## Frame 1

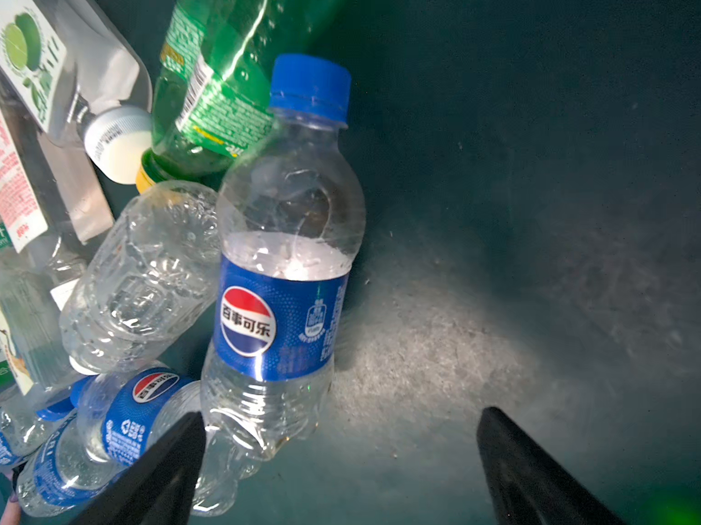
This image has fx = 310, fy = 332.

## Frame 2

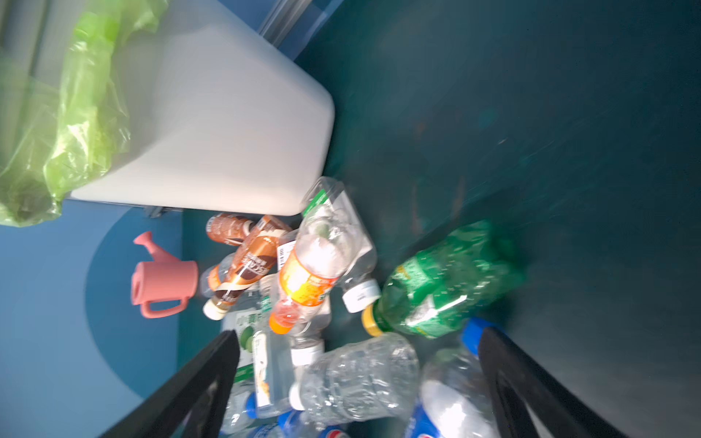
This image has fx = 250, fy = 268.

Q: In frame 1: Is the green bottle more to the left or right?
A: left
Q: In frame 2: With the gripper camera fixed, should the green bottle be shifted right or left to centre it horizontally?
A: left
